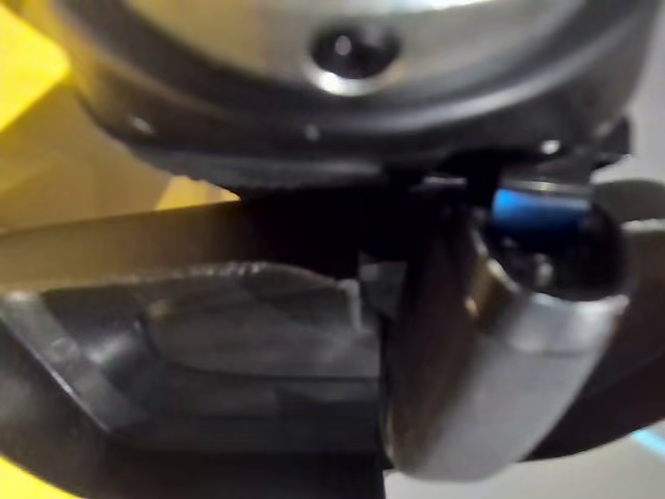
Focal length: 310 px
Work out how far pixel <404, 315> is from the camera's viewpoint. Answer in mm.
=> 75
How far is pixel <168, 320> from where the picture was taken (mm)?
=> 139
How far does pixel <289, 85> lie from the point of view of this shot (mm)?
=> 46
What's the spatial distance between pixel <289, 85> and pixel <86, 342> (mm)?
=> 155
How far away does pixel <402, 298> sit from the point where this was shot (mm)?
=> 77
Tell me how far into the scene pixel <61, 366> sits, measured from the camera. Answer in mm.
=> 144
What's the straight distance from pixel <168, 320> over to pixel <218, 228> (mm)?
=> 75
